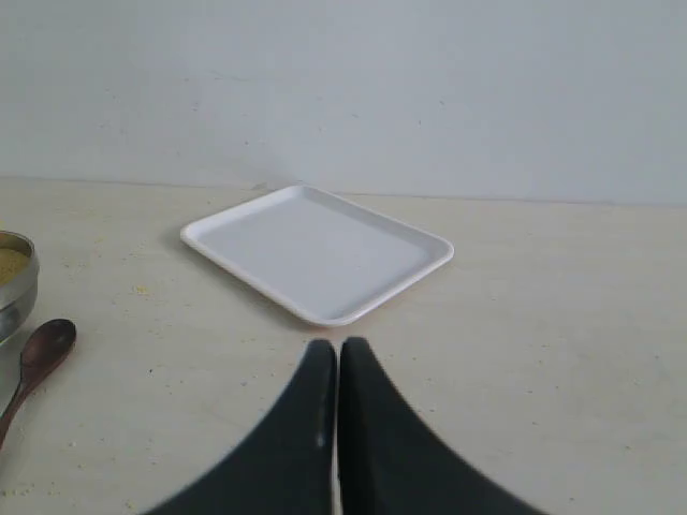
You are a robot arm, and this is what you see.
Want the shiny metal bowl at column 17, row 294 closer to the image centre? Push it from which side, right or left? Left.
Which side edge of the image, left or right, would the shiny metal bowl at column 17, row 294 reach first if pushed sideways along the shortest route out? Left.
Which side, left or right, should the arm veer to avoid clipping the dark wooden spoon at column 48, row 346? Right.
